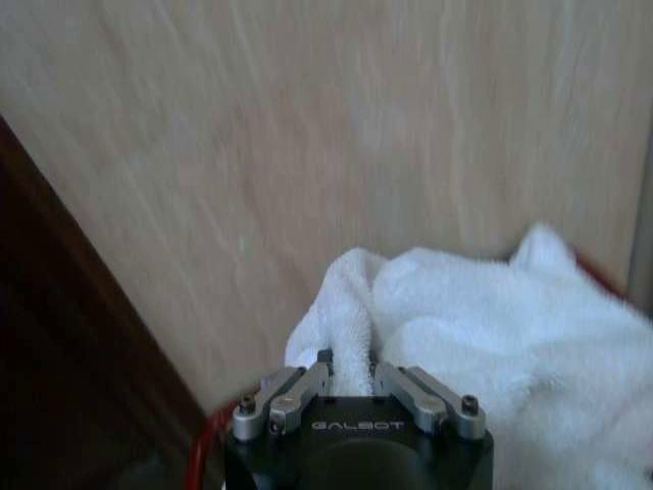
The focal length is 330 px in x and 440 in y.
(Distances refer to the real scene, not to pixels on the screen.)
Q: Tell me the distance between pixel (264, 200) and pixel (92, 246).
A: Looks like 15.7 centimeters.
Q: Checking: how far is pixel (417, 32) from my camera right now?
A: I'd estimate 25.3 centimeters.
Q: Estimate the true distance between pixel (90, 447) and pixel (114, 36).
A: Straight line: 59.7 centimeters.
Q: Compute the depth of pixel (92, 246) in camera coordinates.
A: Around 29.2 centimeters.
Q: What distance separates pixel (9, 372) from pixel (19, 77)?
A: Close to 42.1 centimeters.
